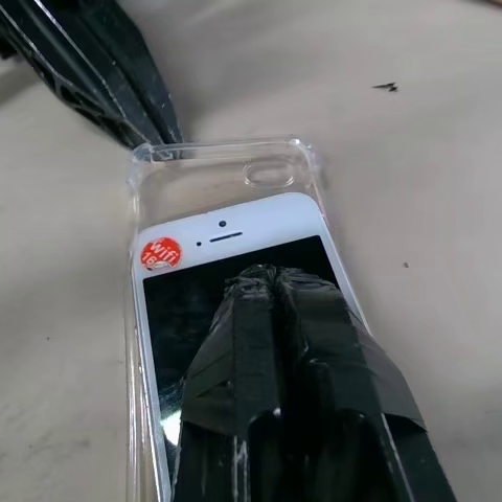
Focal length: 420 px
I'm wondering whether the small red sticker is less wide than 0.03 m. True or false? true
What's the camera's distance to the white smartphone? 0.114 m
